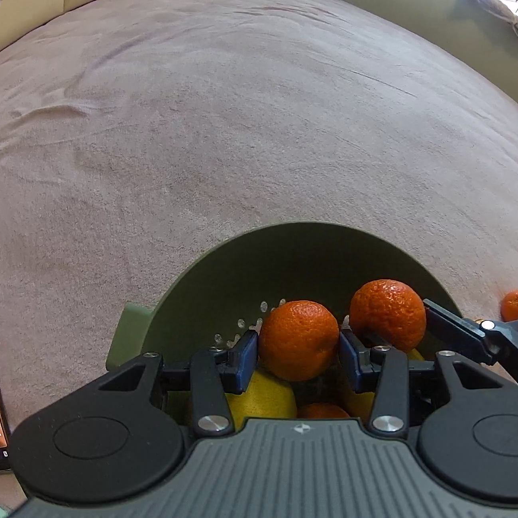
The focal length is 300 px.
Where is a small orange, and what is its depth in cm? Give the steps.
Position in the image: (299, 335)
Edge pixels: (291, 381), (305, 300)
Apparent span = √((305 − 291)² + (381 − 300)²) = 82 px
Actual span ≈ 4.1 cm
Distance = focal length × actual span ÷ apparent span = 300 × 4.1 ÷ 82 = 15.0 cm
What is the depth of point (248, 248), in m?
0.166
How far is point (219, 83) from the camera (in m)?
0.343
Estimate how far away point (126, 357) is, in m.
0.110
